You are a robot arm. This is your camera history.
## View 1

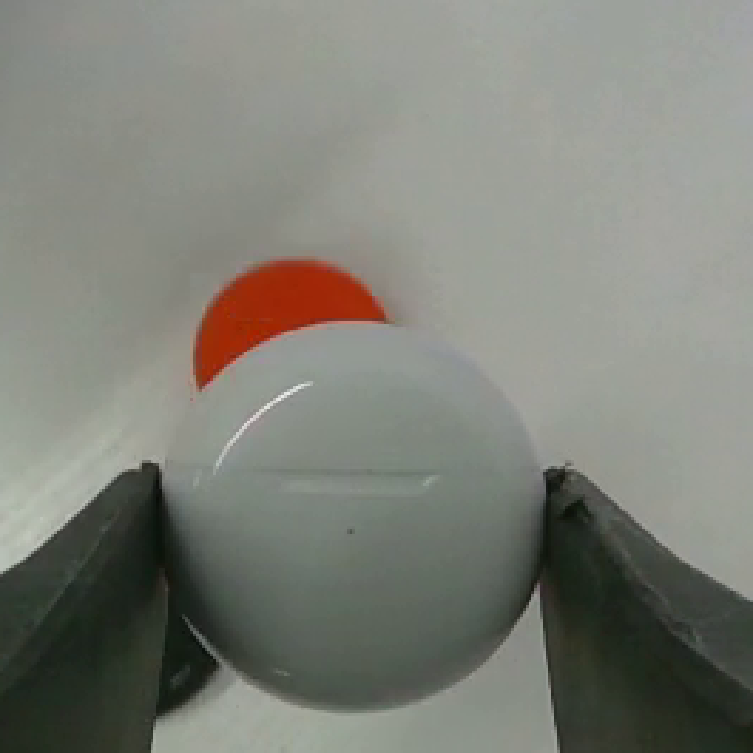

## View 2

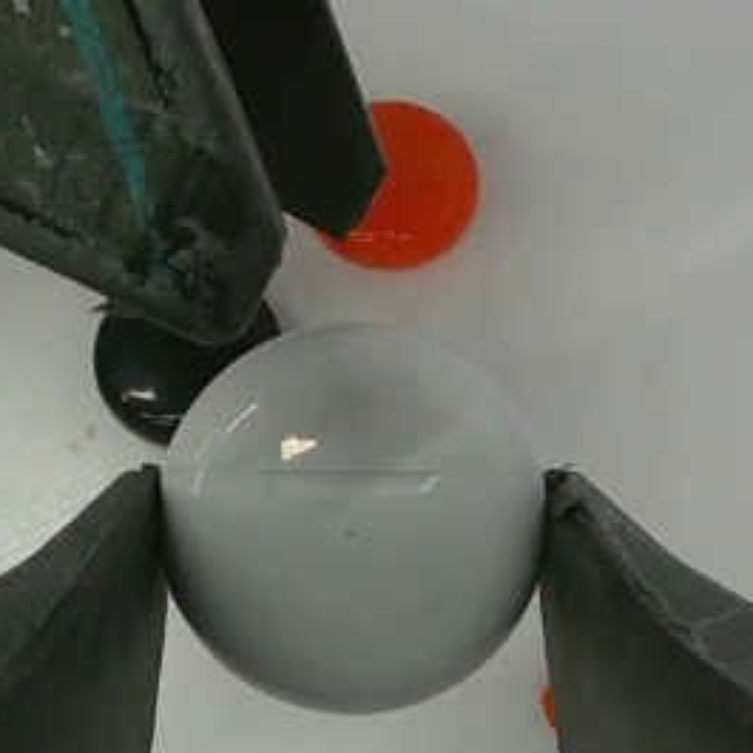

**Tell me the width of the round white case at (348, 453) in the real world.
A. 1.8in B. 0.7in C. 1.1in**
A

